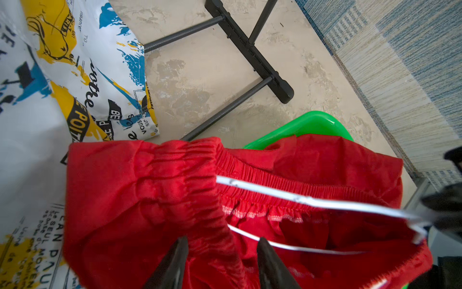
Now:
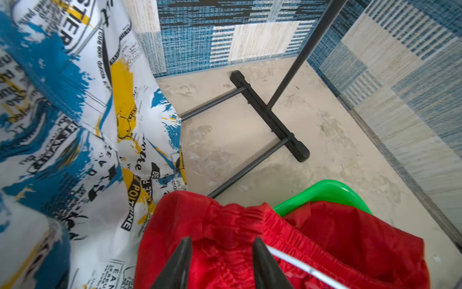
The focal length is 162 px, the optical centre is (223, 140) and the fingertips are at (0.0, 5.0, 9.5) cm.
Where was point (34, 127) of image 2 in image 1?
out of view
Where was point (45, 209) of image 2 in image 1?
out of view
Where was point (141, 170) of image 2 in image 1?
[95, 108]
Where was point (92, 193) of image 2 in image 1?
out of view
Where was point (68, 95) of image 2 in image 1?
out of view
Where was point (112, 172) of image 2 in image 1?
[24, 75]
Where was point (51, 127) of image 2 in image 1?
out of view
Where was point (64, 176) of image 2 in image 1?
out of view
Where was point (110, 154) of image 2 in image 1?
[11, 42]
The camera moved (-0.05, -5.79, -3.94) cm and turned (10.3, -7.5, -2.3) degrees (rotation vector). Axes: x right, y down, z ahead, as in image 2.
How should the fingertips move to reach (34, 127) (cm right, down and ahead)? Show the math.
Match in image 1: out of view, so can't triangulate
Depth by eye ≈ 10.8 cm
Right of the camera = (x - centre x) · depth / focal length = (34 - 223) · 10.8 / 162 = -12.6 cm
Down from the camera = (y - centre y) · depth / focal length = (127 - 140) · 10.8 / 162 = -0.9 cm
From the fingertips = (right, down, depth) - fingertips = (-12.6, -0.9, 10.8) - (0.0, 5.0, 9.5) = (-12.6, -5.9, 1.3) cm
Would the fingertips close on that exact spot? no
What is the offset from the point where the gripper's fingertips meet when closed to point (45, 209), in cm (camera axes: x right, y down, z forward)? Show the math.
Match in image 1: out of view, so can't triangulate
Depth by eye ≈ 12.4 cm
Right of the camera ≈ -13.7 cm
Down from the camera ≈ 5.0 cm
From the fingertips = (right, down, depth) - fingertips = (-13.7, 5.0, 12.4) - (0.0, 5.0, 9.5) = (-13.7, 0.0, 2.9) cm
Would the fingertips close on that exact spot? no
